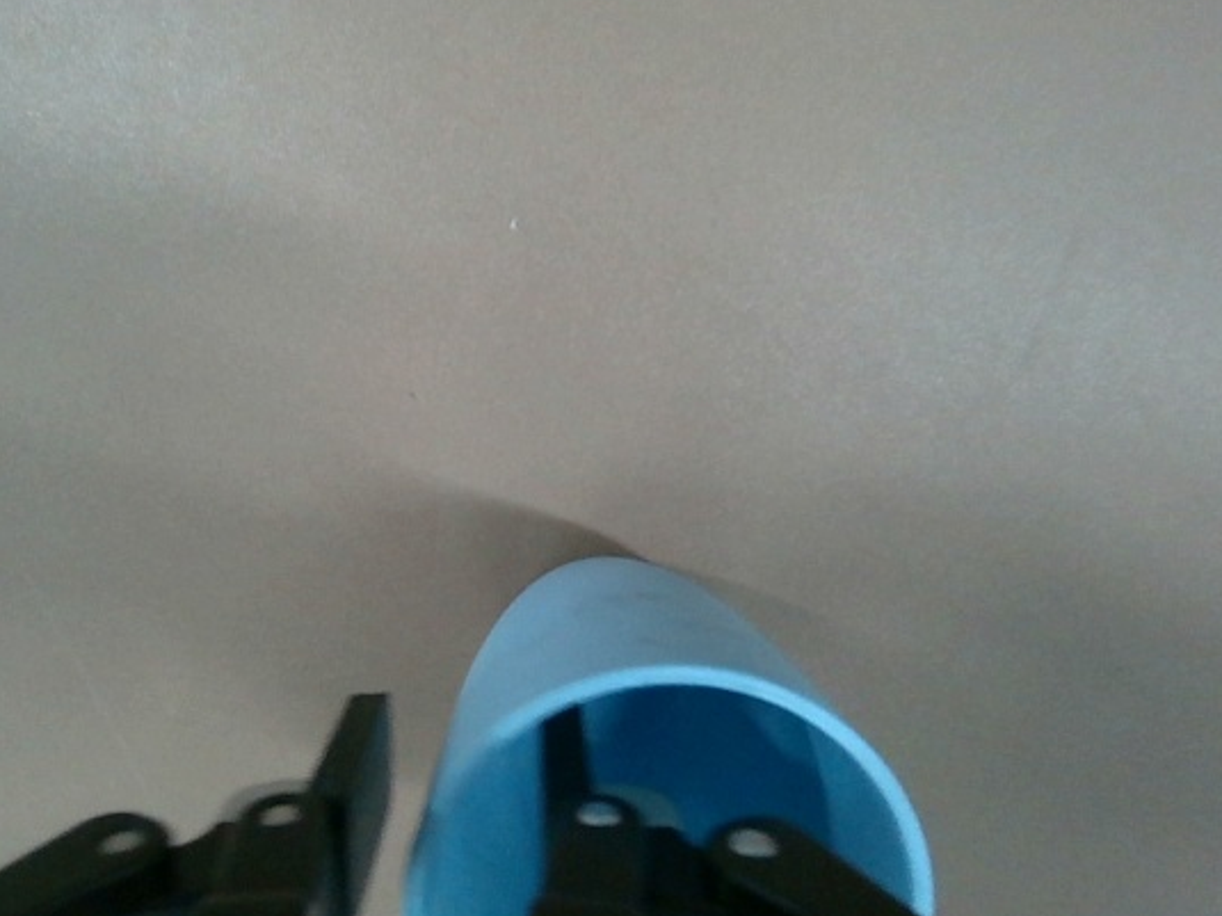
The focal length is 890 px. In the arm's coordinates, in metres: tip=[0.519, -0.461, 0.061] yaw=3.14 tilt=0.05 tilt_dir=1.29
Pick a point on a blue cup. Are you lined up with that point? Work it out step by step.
Blue cup: pixel (567, 679)
Going straight down, the gripper lands at: (460, 783)
Offset right in the image ≈ 0.018 m
Offset up in the image ≈ 0.036 m
Image right, in the arm's axes = (cos(yaw), sin(yaw)) = (cos(3.14), sin(3.14)) = (-1.000, 0.002)
Image up, in the arm's axes = (-sin(yaw), cos(yaw)) = (-0.002, -1.000)
Move = offset right × image right + offset up × image up = 0.018 × (-1.000, 0.002) + 0.036 × (-0.002, -1.000) = (-0.018, -0.036) m
Goal = tip + move = (0.519, -0.461) + (-0.018, -0.036) = (0.501, -0.497) m
Length of the move = √((-0.018)² + (-0.036)²) = 0.040 m
Lined up (within 0.02 m)? 0.040 ≥ 0.02, so no
